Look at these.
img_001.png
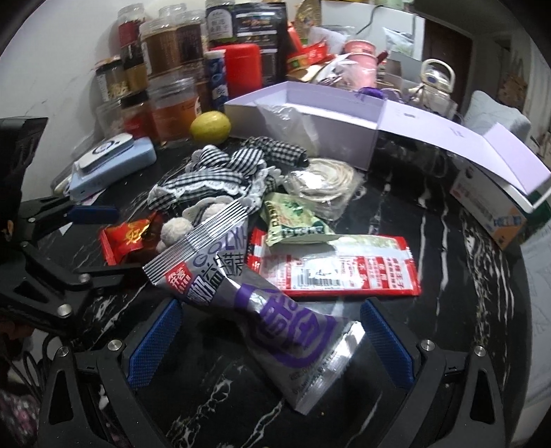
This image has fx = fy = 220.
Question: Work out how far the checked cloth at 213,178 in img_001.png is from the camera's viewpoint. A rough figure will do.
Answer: 14 cm

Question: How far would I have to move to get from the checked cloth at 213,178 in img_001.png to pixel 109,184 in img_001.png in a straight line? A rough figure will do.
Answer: 23 cm

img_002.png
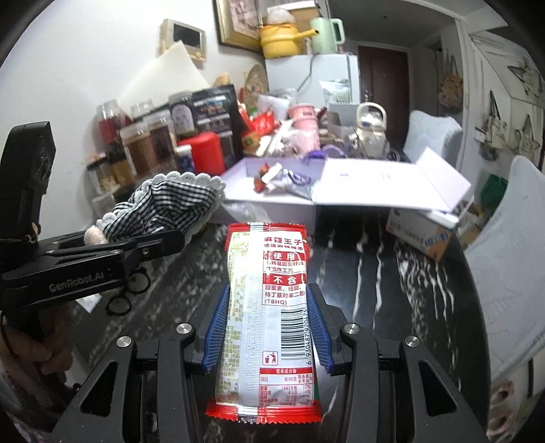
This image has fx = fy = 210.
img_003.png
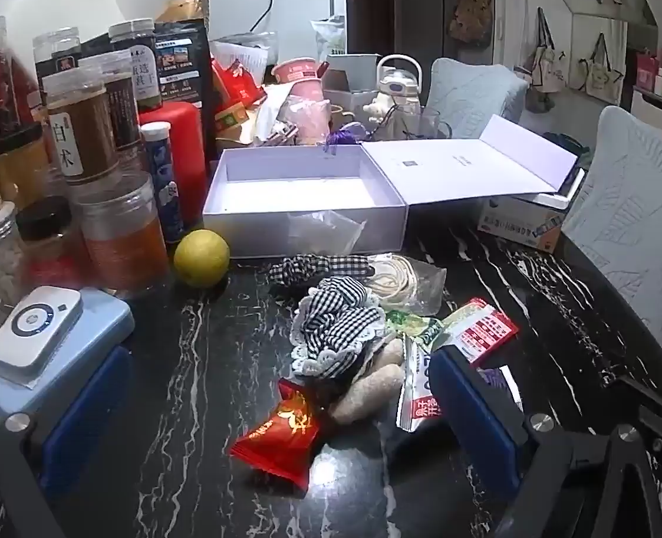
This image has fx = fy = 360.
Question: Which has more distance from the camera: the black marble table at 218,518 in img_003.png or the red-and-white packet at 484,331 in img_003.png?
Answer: the red-and-white packet

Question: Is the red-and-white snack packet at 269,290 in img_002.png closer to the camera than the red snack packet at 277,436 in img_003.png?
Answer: yes

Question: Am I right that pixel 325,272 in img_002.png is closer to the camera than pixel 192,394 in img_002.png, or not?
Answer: no

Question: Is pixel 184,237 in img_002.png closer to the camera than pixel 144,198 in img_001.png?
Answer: yes

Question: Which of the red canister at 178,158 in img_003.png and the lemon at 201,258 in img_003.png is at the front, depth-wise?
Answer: the lemon

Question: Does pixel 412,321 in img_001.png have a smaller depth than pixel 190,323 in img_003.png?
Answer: yes

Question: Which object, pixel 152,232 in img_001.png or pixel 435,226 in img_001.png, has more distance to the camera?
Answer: pixel 435,226 in img_001.png

